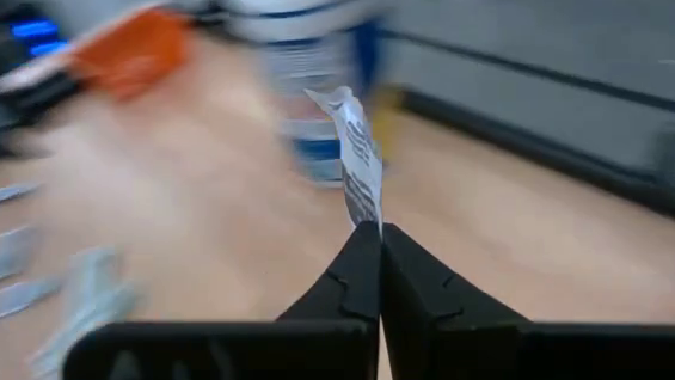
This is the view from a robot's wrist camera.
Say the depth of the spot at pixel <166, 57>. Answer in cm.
63.2 cm.
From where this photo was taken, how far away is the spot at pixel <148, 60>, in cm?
61.6 cm.
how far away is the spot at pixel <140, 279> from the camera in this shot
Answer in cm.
35.2 cm.
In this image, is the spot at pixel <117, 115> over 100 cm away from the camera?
No.
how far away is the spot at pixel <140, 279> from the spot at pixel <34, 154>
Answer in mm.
346 mm.
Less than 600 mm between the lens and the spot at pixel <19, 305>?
Yes.
